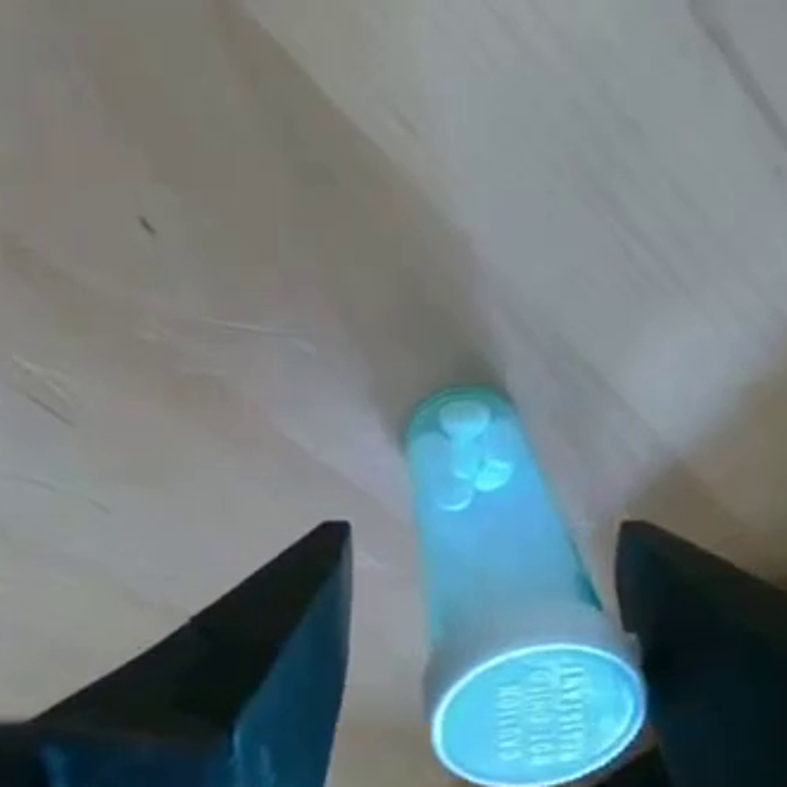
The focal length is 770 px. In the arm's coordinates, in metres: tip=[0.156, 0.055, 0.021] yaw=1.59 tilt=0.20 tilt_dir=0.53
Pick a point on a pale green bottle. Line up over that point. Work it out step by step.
Pale green bottle: at (502, 583)
Spot straight below the gripper: (504, 550)
Error right in the image ≈ -0.001 m
Error up in the image ≈ 0.001 m
Image right, in the arm's axes = (cos(yaw), sin(yaw)) = (cos(1.59), sin(1.59)) = (-0.019, 1.000)
Image up, in the arm's axes = (-sin(yaw), cos(yaw)) = (-1.000, -0.019)
Move = error right × image right + error up × image up = -0.001 × (-0.019, 1.000) + 0.001 × (-1.000, -0.019) = (-0.001, -0.001) m
New position = tip + move = (0.156, 0.055) + (-0.001, -0.001) = (0.155, 0.054) m
Length of the move = √((-0.001)² + (-0.001)²) = 0.001 m
Lined up before the move (within 0.02 m)? 0.001 < 0.02, so yes
